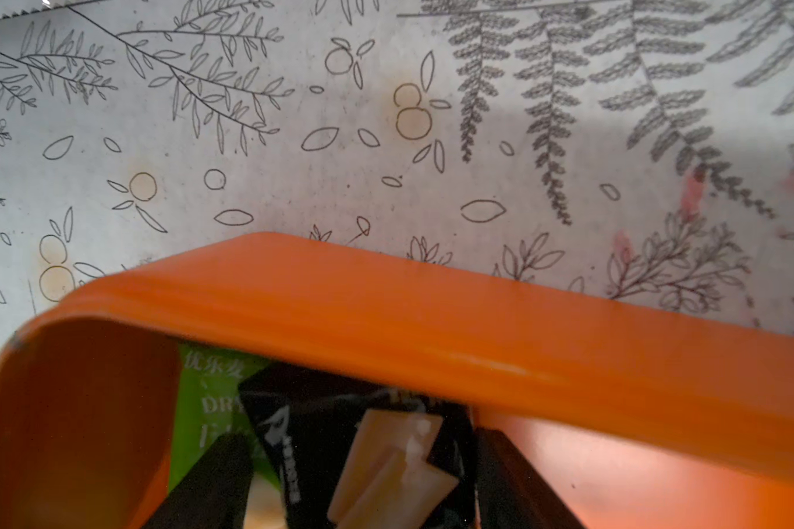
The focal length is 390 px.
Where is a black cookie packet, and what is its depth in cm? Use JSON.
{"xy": [368, 447], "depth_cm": 8.0}
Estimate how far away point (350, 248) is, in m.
0.104
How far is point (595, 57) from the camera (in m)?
0.091
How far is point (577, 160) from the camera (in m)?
0.094
